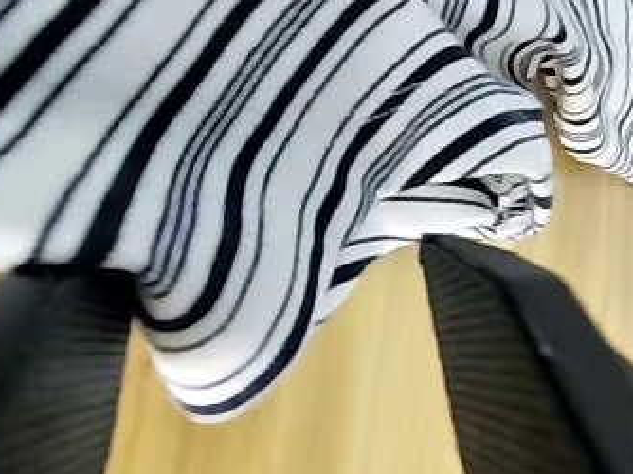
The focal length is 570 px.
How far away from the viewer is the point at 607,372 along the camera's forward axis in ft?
0.227

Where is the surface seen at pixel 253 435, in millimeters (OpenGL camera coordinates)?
(-14, -44, -130)

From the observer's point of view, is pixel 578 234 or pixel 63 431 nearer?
pixel 63 431

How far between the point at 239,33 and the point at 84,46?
3.0 centimetres

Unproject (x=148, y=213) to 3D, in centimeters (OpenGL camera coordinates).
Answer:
(-2.6, 0.4, -8.5)

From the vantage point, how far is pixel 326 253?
0.120 metres

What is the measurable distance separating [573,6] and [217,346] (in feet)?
0.583

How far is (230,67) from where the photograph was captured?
3.96 inches

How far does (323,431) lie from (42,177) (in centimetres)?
10.1

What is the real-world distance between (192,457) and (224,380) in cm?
2.1

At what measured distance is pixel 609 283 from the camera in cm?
26.0

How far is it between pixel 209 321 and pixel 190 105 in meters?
0.037

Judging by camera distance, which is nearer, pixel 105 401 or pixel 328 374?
pixel 105 401

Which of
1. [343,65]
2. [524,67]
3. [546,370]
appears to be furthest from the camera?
[524,67]

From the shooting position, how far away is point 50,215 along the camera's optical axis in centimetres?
7.6

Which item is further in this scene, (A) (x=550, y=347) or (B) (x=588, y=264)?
(B) (x=588, y=264)

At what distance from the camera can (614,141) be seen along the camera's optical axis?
0.803 ft

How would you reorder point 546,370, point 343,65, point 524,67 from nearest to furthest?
point 546,370, point 343,65, point 524,67

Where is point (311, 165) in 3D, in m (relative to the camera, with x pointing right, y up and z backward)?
(-0.001, 0.014, -0.115)

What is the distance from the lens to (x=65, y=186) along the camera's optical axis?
3.05 inches

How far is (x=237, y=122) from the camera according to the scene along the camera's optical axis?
0.332 feet

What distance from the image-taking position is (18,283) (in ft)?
0.236
